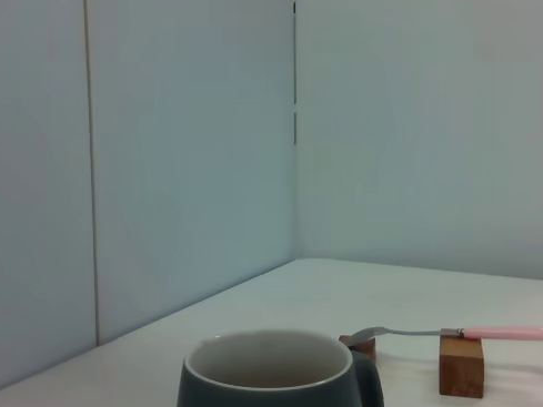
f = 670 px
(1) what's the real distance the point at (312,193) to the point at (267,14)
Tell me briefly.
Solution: Roughly 9.6 in.
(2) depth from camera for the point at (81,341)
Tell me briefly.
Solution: About 22.2 in from the camera.
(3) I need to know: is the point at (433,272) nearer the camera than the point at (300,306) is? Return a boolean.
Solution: false
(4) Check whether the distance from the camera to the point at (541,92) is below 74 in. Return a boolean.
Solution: true
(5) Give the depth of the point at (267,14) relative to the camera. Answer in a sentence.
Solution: The point at (267,14) sits about 31.6 in away.
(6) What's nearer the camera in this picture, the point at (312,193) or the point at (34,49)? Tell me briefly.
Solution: the point at (34,49)
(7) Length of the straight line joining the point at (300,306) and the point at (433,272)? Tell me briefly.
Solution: Roughly 8.8 in.
